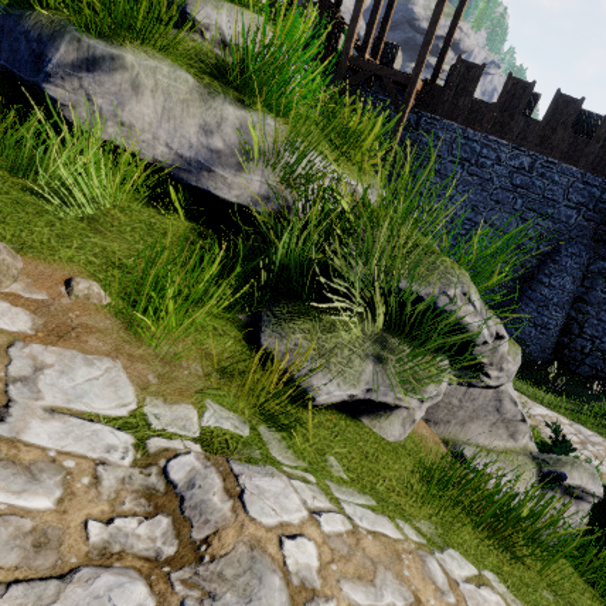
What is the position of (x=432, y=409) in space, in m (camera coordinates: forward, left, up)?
(4.59, -1.37, -1.14)

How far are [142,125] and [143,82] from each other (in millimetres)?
293

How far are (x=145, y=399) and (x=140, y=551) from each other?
0.81 meters

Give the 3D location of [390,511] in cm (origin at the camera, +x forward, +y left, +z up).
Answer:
(239, -49, -118)

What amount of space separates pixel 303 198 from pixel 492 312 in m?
1.86

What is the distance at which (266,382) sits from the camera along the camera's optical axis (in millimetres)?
2961

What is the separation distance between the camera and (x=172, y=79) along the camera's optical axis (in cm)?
372

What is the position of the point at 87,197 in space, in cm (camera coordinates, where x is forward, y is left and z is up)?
(344, 152, 72)

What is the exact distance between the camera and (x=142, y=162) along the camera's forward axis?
355 centimetres

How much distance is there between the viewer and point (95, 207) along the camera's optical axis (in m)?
3.39

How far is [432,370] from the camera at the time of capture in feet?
10.6

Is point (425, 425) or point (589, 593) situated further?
point (425, 425)

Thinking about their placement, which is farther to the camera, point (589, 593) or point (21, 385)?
point (589, 593)

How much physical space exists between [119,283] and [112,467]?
4.49 ft

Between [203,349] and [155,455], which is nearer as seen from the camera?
[155,455]

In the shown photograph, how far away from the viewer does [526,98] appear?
18.0 m

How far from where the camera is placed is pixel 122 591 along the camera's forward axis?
1286 mm

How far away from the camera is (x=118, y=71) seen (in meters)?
3.55

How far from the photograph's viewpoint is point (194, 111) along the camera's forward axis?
12.5 feet

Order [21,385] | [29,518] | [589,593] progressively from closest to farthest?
[29,518]
[21,385]
[589,593]

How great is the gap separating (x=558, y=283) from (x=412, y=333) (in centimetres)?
1807

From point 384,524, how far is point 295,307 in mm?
1645

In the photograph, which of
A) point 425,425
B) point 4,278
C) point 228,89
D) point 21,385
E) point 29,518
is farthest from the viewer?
point 425,425
